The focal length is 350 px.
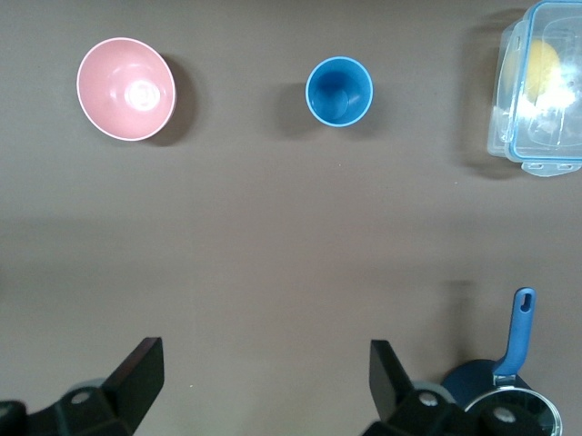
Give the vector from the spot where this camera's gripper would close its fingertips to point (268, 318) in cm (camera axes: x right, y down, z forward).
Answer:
(-3.2, 11.2, 44.4)

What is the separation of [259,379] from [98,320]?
0.30m

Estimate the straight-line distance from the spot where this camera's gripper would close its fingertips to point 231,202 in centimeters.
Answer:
42.1

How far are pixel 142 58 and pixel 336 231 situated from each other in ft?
1.27

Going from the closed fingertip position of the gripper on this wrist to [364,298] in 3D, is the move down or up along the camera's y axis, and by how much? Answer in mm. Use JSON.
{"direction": "down", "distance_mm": 75}

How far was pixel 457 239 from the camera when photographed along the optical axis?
1.902ft

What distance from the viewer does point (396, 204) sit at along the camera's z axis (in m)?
0.57

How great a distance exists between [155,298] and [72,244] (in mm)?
162

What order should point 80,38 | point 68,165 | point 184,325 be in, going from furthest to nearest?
1. point 184,325
2. point 68,165
3. point 80,38

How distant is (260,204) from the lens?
567 millimetres

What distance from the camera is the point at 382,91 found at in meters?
0.53

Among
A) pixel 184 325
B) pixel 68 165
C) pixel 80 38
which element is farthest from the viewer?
pixel 184 325

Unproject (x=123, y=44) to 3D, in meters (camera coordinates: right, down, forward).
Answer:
(-0.234, -0.242, 0.480)

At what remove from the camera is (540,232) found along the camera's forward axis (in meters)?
0.58

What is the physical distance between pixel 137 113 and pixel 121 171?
3.81 inches

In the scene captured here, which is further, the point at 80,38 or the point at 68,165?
the point at 68,165

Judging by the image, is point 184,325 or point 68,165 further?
point 184,325

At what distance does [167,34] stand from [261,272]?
15.45 inches

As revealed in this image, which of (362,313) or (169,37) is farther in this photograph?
(362,313)

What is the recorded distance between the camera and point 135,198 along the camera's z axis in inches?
22.24

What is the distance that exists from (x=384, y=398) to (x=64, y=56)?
626 mm

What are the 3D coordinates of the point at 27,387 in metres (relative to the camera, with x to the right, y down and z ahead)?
(-0.484, 0.307, 0.636)

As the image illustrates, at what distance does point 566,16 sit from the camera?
1.517 ft

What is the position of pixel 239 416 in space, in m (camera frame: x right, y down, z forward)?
(-0.100, 0.367, 0.650)

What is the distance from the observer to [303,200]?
0.56m

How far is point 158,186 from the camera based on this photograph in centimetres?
56.1

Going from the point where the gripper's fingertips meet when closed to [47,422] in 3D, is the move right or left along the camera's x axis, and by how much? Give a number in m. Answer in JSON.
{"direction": "left", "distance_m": 0.058}
